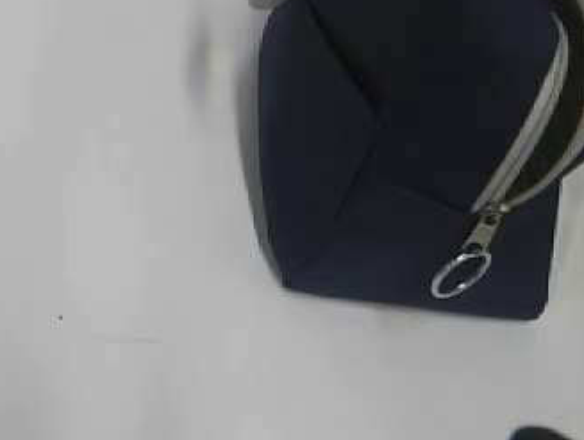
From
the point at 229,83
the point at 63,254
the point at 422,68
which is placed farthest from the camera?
the point at 229,83

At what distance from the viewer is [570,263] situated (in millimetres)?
477

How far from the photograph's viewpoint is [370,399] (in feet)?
1.304

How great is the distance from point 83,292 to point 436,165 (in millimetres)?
173

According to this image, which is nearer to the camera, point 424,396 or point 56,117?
point 424,396

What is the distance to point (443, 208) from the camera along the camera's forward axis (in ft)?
1.243

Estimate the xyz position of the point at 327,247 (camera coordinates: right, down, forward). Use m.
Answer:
(0.016, 0.013, 0.411)

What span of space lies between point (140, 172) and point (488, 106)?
203 mm

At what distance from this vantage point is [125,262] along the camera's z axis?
42.9 centimetres

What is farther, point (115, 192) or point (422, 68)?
point (115, 192)

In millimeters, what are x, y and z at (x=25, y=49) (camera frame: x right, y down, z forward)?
(-161, -103, 525)

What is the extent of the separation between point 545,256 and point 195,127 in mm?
202

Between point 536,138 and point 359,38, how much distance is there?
0.086 metres

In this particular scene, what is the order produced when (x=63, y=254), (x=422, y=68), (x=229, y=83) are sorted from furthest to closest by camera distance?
1. (x=229, y=83)
2. (x=63, y=254)
3. (x=422, y=68)

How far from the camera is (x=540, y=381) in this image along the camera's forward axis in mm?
417

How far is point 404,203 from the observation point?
38.4 cm

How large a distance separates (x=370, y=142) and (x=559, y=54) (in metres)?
0.081

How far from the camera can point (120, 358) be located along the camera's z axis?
1.283 ft

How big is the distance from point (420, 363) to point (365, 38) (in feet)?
0.492

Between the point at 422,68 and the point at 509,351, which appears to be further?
the point at 509,351

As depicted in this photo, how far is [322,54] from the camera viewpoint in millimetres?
401

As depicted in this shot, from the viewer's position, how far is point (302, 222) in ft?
1.385

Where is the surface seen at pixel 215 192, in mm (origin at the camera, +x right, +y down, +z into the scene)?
(-41, -15, 472)
